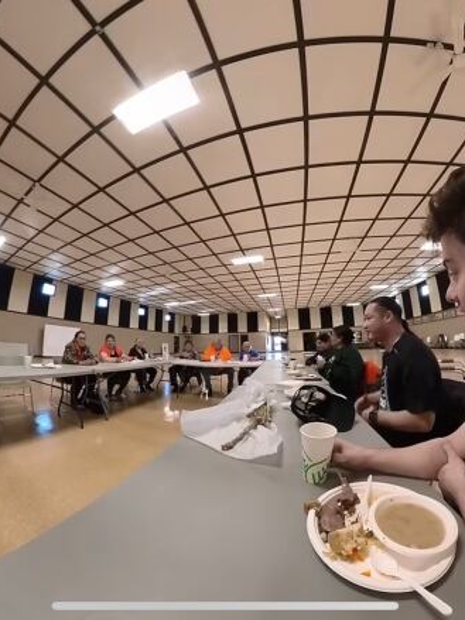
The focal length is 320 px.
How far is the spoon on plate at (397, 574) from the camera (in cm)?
57.7
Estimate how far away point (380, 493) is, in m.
0.568
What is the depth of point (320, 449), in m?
0.872
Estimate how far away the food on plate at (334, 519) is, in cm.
68.0
